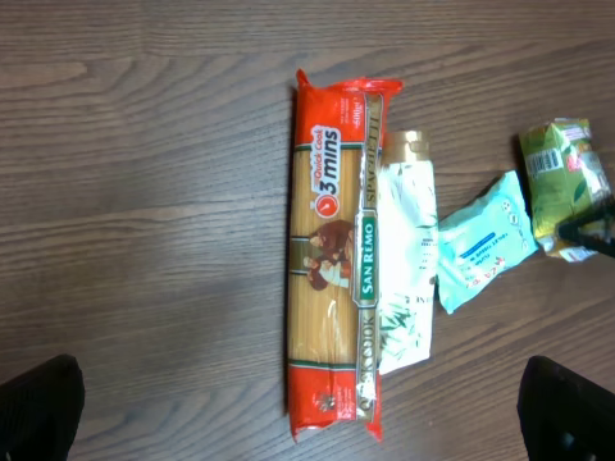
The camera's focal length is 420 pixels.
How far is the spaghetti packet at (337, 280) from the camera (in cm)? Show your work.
Physical size ≈ 28.3 cm
Opposite edges: (329, 423), (349, 81)
Apparent size = √((349 - 329)² + (423 - 81)²) = 343 px
Depth = focal length × physical size / apparent size = 420 × 28.3 / 343 = 34.7 cm
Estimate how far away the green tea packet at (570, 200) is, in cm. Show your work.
Physical size ≈ 13.8 cm
Opposite edges: (559, 119), (579, 261)
Apparent size = √((579 - 559)² + (261 - 119)²) = 143 px
Depth = focal length × physical size / apparent size = 420 × 13.8 / 143 = 40.5 cm
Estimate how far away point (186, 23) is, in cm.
34.9
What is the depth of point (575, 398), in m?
0.073
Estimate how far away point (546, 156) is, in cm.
39.5
